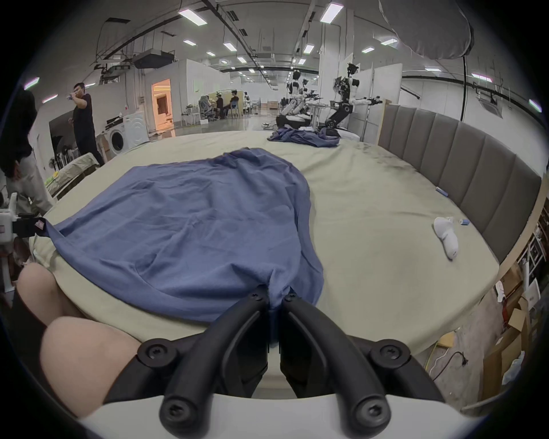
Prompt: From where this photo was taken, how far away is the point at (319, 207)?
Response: Somewhere near 308 mm.

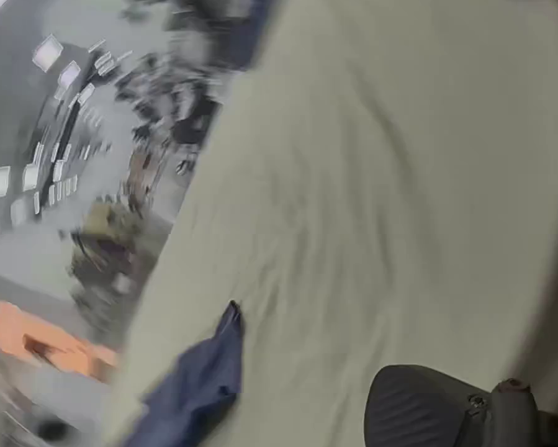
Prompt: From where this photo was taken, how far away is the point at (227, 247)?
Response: Somewhere near 632 mm.

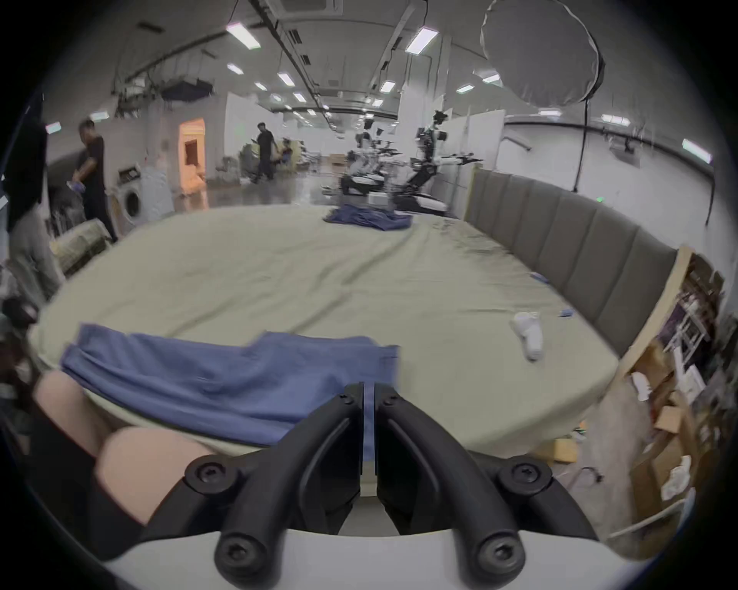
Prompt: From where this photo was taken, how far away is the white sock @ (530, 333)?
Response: Somewhere near 394 mm.

